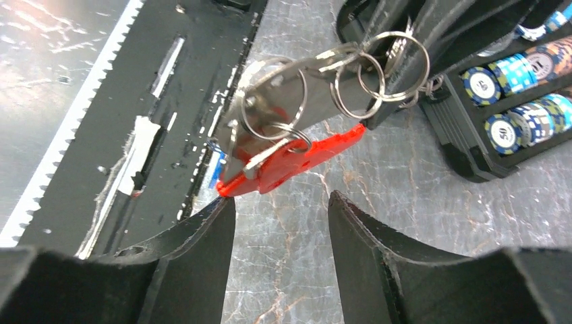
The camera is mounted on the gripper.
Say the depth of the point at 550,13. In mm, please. Roughly 118mm
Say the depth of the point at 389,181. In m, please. Roughly 0.302m
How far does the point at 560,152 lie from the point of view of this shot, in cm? Roughly 35.0cm
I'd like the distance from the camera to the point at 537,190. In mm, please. Roughly 330mm
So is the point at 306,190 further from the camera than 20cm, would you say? Yep
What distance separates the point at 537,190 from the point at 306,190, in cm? Roughly 27.2cm
